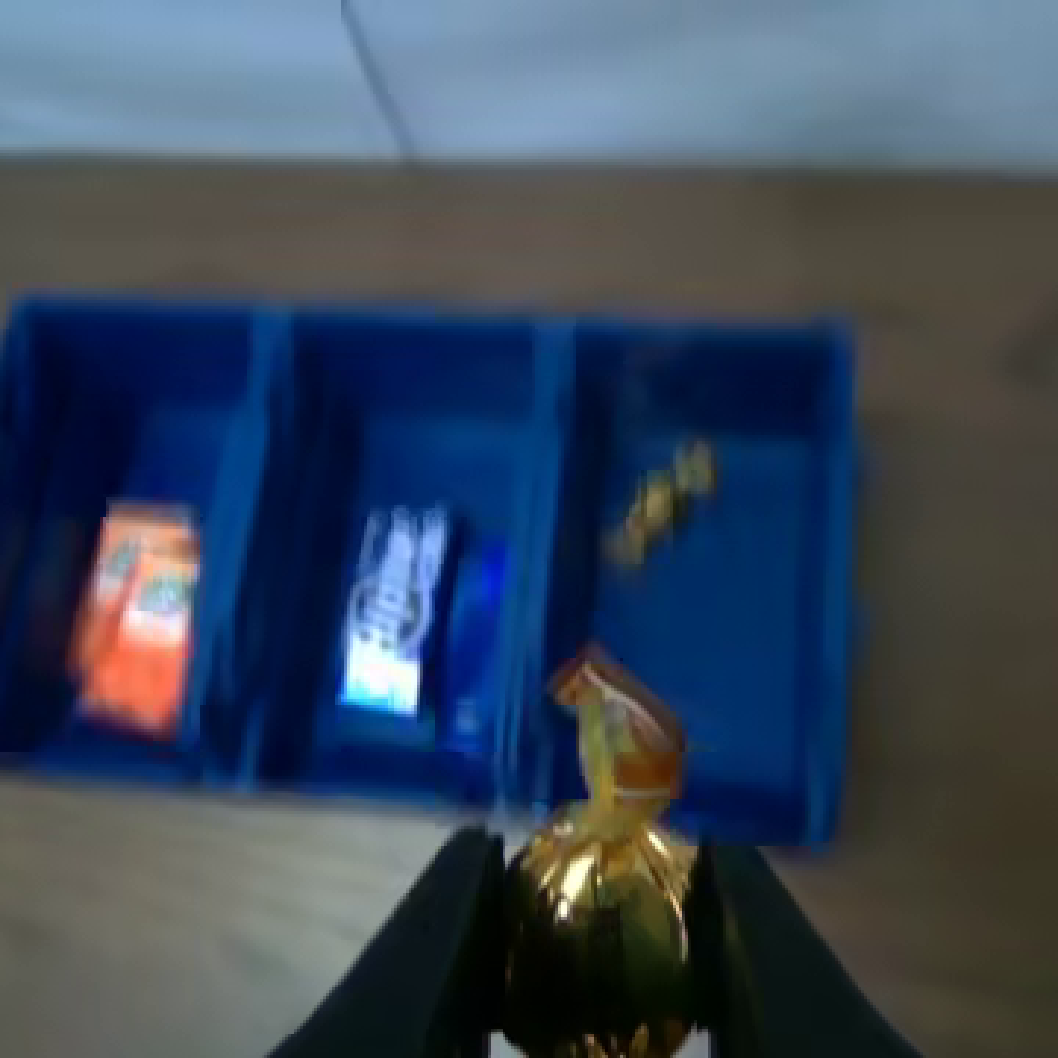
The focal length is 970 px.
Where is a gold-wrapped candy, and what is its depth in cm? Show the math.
Pixel: (601, 968)
Opposite edges: (521, 853), (692, 853)
Size in the image = 692 - 521 = 171 px
Physical size ≈ 1.5 cm
Distance = focal length · physical size / size in the image = 970 · 1.5 / 171 = 8.5 cm
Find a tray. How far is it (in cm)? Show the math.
Pixel: (286, 415)
Opposite edges: (367, 797), (390, 312)
Size in the image = √((390 - 367)² + (797 - 312)²) = 486 px
Physical size ≈ 16.6 cm
Distance = focal length · physical size / size in the image = 970 · 16.6 / 486 = 33.1 cm
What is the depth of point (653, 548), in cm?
37.4
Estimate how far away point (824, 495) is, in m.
0.312
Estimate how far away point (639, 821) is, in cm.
8.7
